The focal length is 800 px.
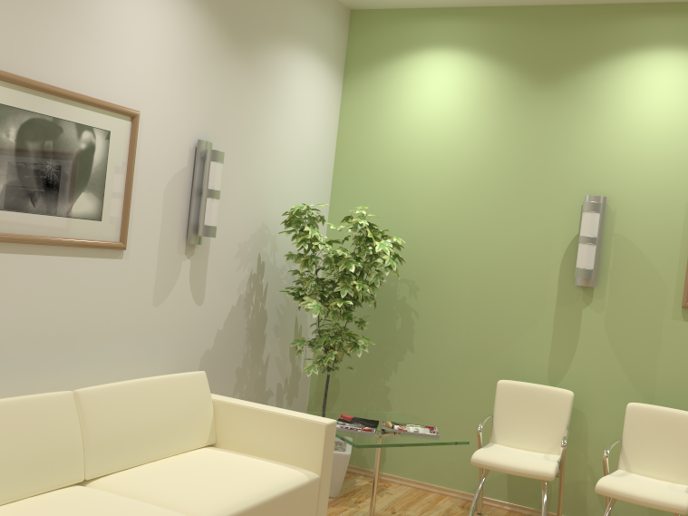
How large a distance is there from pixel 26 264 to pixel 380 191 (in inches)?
110

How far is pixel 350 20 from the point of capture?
594 cm

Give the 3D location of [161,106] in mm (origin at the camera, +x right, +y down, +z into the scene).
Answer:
(-944, -785, 4252)

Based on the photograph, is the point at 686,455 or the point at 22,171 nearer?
the point at 22,171

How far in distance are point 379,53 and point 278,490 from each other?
3384 mm

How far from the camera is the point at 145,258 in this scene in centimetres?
426

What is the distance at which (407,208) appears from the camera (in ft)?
18.6

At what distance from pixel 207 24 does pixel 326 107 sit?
1437 millimetres

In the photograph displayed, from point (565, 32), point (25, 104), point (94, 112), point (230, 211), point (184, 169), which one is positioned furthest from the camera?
point (565, 32)

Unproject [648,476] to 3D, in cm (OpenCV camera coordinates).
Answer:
(179, 128, 460)

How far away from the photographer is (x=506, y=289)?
17.5 feet

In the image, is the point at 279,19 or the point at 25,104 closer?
the point at 25,104

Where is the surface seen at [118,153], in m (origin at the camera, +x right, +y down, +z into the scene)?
(-1.10, -0.51, 4.00)

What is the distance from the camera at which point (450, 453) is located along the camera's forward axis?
547 centimetres

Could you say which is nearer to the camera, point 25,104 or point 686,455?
point 25,104

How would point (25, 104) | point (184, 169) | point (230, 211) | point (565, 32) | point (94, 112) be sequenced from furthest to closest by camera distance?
point (565, 32)
point (230, 211)
point (184, 169)
point (94, 112)
point (25, 104)

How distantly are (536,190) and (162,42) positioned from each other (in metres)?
2.53

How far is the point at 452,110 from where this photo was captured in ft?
18.2

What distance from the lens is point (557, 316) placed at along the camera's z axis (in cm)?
516

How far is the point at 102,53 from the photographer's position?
152 inches

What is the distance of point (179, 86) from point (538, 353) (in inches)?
110

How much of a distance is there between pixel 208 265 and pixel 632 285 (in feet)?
8.58

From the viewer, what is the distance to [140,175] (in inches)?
164
